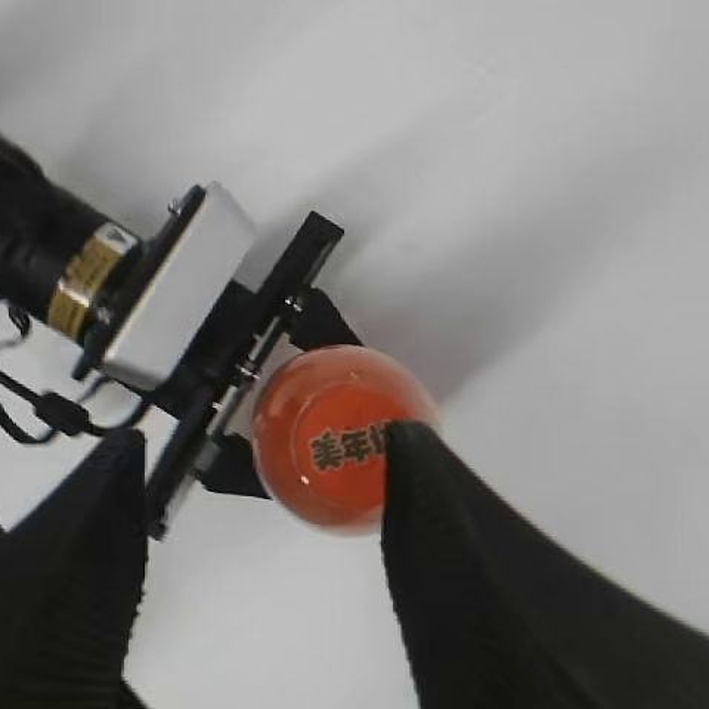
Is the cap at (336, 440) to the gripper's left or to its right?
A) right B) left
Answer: A
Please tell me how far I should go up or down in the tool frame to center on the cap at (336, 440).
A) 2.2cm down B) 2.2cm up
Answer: A
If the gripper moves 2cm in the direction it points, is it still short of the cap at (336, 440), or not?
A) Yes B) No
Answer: A
